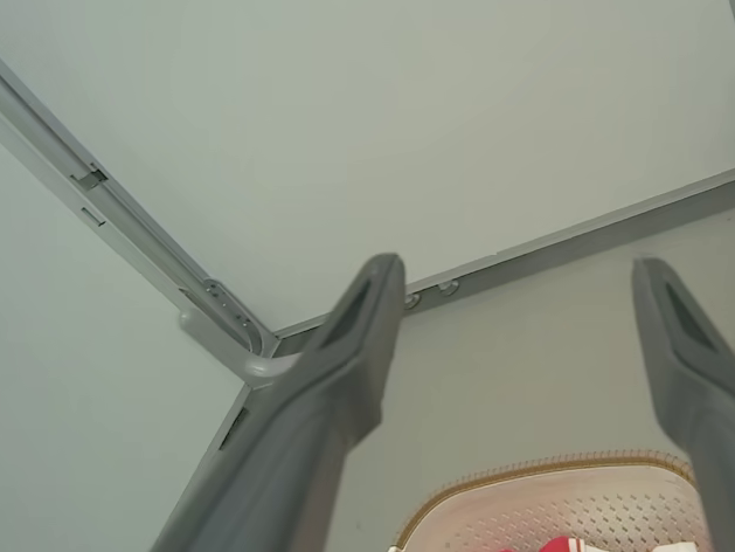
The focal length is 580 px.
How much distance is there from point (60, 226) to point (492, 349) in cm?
64.5

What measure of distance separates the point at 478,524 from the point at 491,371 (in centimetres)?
31.6

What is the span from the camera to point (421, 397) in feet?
2.962

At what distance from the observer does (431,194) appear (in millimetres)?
881

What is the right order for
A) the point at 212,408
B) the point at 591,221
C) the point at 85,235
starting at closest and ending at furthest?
1. the point at 591,221
2. the point at 85,235
3. the point at 212,408

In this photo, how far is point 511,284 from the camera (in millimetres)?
961

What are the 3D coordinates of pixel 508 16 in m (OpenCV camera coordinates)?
(0.172, -0.323, 0.675)

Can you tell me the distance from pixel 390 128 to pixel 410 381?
1.317 ft

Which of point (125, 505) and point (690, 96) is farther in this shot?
point (125, 505)

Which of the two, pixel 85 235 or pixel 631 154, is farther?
pixel 85 235

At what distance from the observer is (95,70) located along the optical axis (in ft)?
2.963

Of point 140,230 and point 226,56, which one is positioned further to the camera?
point 140,230

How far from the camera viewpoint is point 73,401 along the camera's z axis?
0.864m

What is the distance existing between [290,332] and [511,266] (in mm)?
450

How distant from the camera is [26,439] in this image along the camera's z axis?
2.664 ft

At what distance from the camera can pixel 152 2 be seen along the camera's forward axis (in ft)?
2.645

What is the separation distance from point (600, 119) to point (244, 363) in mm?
712

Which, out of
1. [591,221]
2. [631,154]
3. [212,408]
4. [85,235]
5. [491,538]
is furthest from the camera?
[212,408]

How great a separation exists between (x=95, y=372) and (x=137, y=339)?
0.250 feet

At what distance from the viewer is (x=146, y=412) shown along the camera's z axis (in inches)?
36.94

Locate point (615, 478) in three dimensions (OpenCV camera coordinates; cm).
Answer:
(20.6, 17.2, 46.3)

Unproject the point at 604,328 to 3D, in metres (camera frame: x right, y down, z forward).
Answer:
(0.326, 0.076, 0.757)

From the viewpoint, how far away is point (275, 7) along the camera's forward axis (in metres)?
0.761
